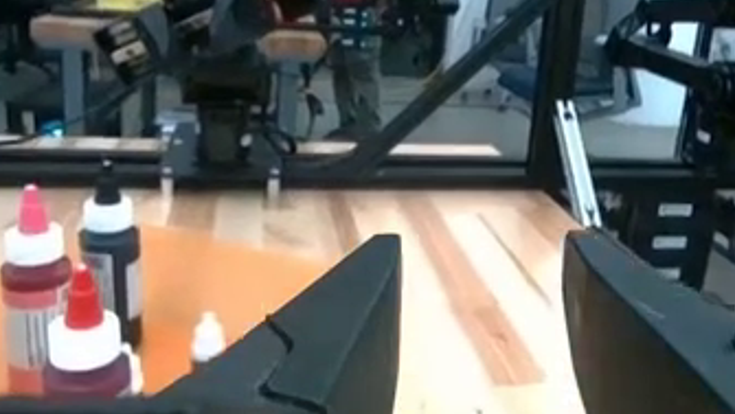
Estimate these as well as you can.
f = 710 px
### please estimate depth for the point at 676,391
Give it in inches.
Close to 2.7 inches.

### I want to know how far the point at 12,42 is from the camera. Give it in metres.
It's roughly 4.074 metres from the lens.

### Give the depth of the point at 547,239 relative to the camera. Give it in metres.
Maybe 0.687 metres.

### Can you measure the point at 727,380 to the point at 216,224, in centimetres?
I'd say 64.3 centimetres.

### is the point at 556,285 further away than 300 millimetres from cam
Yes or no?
Yes

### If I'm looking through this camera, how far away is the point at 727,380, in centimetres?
Roughly 6.1 centimetres from the viewpoint.

